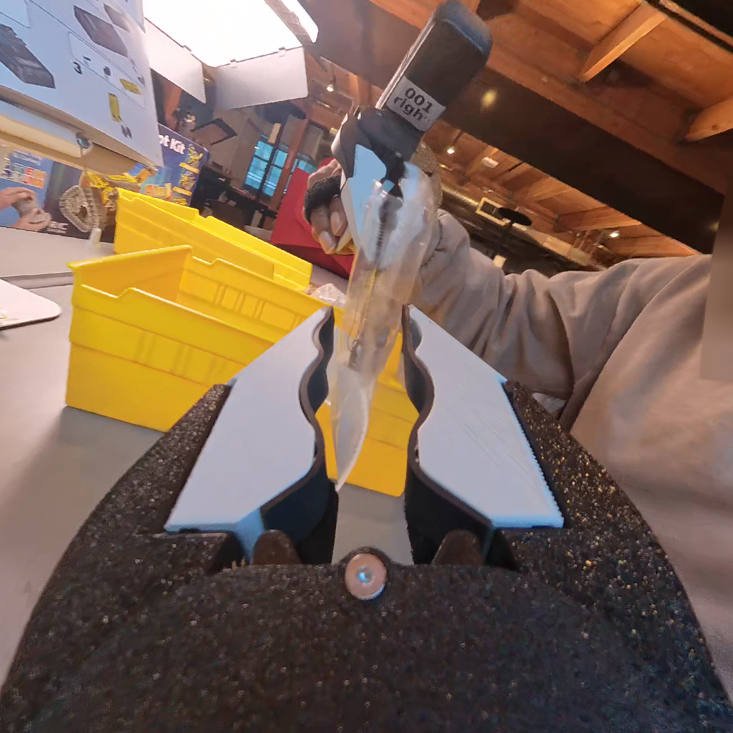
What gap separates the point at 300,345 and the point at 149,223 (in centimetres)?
61.2

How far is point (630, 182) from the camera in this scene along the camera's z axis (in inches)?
139.45

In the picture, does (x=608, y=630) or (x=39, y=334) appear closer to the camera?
(x=608, y=630)

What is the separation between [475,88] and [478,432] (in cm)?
447.3

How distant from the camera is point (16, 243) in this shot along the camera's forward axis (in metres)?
0.472

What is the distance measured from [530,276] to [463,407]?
419 mm

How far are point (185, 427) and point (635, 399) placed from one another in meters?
0.380

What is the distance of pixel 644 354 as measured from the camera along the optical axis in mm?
339

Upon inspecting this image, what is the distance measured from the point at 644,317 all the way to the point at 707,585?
0.780 feet

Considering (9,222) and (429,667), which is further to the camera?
(9,222)

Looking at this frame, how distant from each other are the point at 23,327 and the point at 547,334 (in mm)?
527

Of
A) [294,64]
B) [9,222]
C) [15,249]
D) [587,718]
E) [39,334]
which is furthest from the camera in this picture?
[294,64]

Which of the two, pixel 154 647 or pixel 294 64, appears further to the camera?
pixel 294 64

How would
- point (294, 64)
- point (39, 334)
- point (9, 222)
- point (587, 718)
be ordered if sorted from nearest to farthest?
point (587, 718)
point (39, 334)
point (9, 222)
point (294, 64)

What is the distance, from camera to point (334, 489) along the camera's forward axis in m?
0.292

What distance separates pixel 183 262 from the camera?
0.402 m

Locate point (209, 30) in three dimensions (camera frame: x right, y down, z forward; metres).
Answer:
(-0.259, -0.559, 0.575)

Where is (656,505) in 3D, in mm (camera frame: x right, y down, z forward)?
(226, 106, 280)

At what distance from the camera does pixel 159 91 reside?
607 mm

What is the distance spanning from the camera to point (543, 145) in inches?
136.47

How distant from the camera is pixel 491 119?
11.194 feet

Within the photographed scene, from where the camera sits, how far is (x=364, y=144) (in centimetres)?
25.2

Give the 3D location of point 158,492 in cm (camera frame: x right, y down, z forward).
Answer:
(-3.9, 2.3, 7.0)
